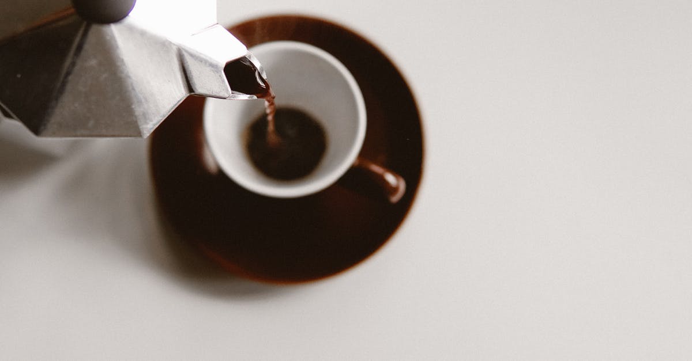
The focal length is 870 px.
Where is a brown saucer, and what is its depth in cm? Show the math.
Location: (308, 217)
Edges: (185, 240), (412, 97)
Span in the image = √((412 - 185)² + (240 - 97)²) = 268 px
Physical span ≈ 11.7 cm
Distance from the camera = focal length · physical span / span in the image = 870 · 11.7 / 268 = 38.0 cm
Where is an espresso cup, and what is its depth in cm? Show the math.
Location: (311, 97)
Edges: (205, 103), (402, 179)
Span in the image = √((402 - 205)² + (179 - 103)²) = 211 px
Physical span ≈ 8.9 cm
Distance from the camera = focal length · physical span / span in the image = 870 · 8.9 / 211 = 36.7 cm
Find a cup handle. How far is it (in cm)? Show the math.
Location: (375, 181)
Edges: (347, 171), (405, 191)
Span in the image = √((405 - 347)² + (191 - 171)²) = 61 px
Physical span ≈ 2.6 cm
Distance from the camera = focal length · physical span / span in the image = 870 · 2.6 / 61 = 37.1 cm
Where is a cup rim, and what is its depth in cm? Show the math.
Location: (300, 182)
Edges: (256, 192), (341, 64)
Span in the image = √((341 - 256)² + (192 - 64)²) = 154 px
Physical span ≈ 6.2 cm
Distance from the camera = focal length · physical span / span in the image = 870 · 6.2 / 154 = 35.0 cm
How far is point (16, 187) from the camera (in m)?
0.395
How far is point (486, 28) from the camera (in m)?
0.407
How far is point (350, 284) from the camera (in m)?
0.396
